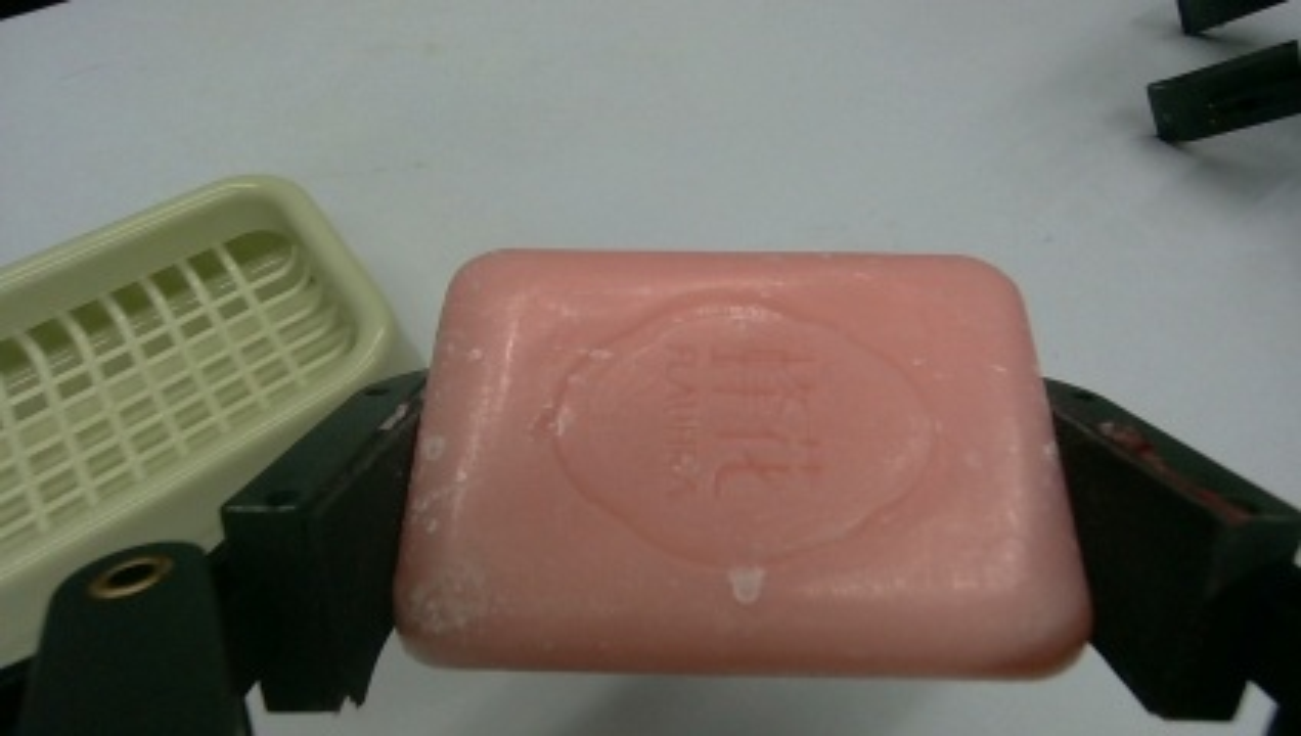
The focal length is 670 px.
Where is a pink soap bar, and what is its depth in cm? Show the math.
Location: (737, 483)
Edge pixels: (417, 457), (1055, 468)
Size in pixels = sqrt((1055 - 417)**2 + (468 - 457)**2) = 638 px
Physical size ~ 7.1 cm
Depth = focal length * physical size / size in pixels = 670 * 7.1 / 638 = 7.5 cm
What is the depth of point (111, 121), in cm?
24.1
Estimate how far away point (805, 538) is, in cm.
6.9
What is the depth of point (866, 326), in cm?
7.9
